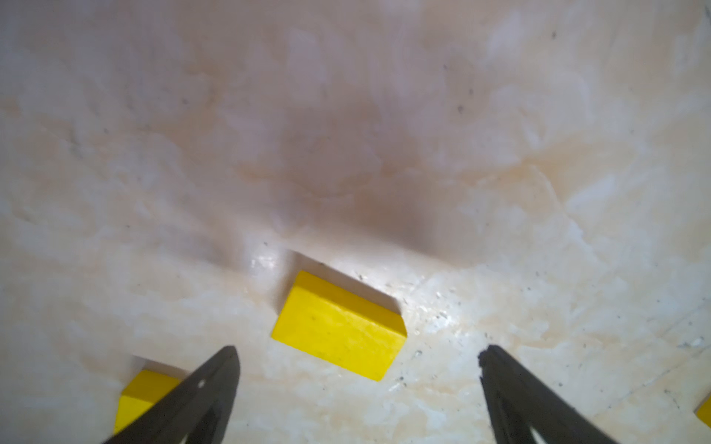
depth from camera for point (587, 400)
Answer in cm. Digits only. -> 15.7
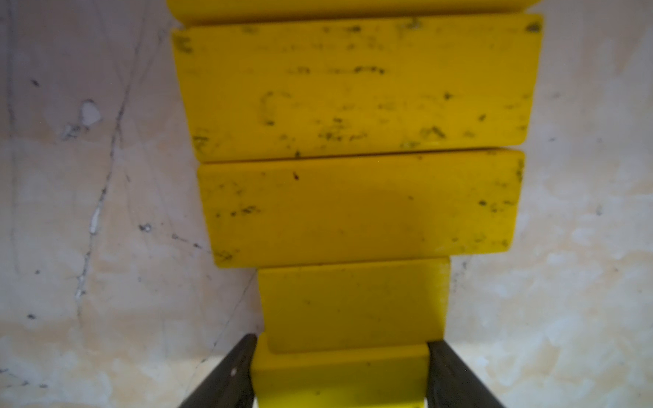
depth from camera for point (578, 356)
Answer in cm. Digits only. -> 10.2
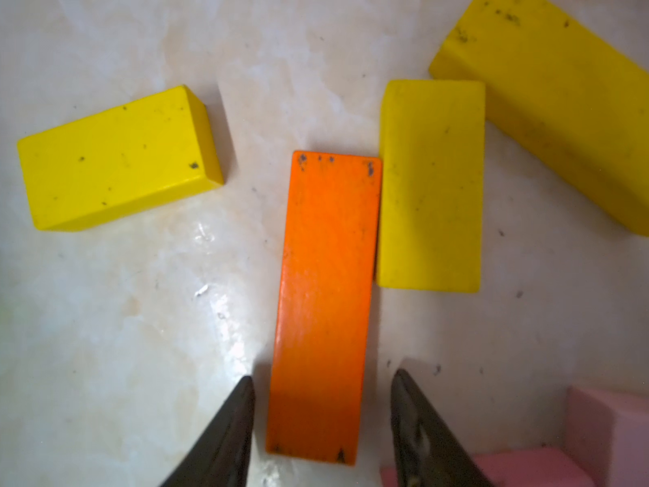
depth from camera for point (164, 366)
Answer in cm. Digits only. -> 10.1
